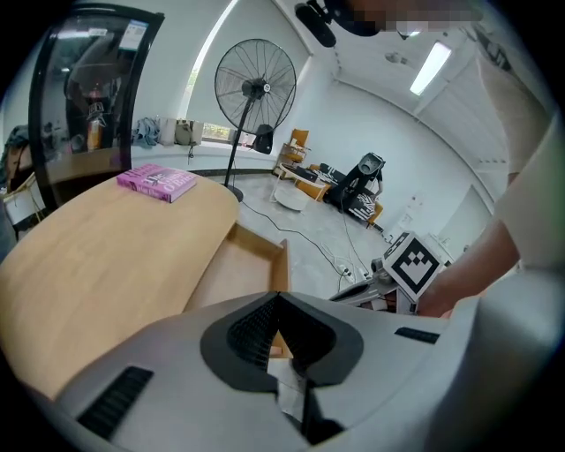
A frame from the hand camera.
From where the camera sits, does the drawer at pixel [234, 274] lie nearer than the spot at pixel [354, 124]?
yep
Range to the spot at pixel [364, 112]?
The depth of the spot at pixel [364, 112] is 218 cm.
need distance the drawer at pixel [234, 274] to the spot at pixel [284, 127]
The actual distance between the drawer at pixel [234, 274] and the spot at pixel [284, 127] is close to 264 cm.
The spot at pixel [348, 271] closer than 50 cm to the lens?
nope
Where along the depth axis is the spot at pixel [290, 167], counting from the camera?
Relative to the camera, the spot at pixel [290, 167] sits at a depth of 143 cm.
